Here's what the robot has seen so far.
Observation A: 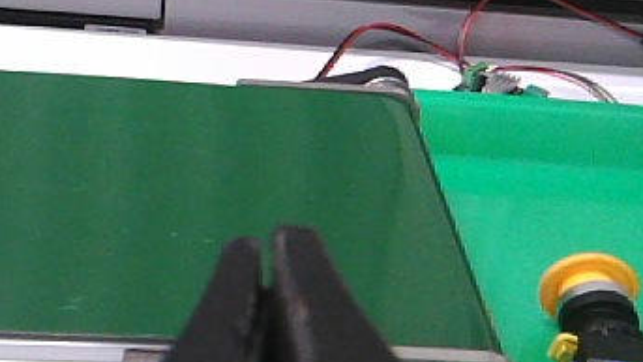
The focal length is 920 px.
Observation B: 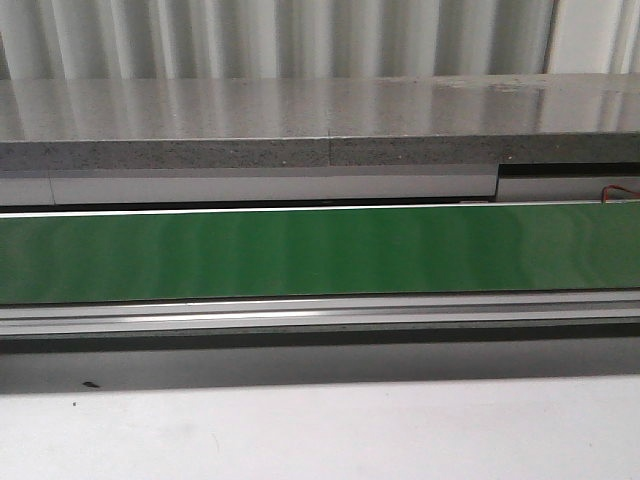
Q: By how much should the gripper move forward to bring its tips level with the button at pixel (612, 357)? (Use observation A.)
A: around 17.1 centimetres
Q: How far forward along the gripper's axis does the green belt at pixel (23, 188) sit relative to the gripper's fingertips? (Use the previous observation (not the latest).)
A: around 18.0 centimetres
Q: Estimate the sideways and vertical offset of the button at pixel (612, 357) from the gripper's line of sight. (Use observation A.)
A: right: 11.8 centimetres / down: 14.3 centimetres
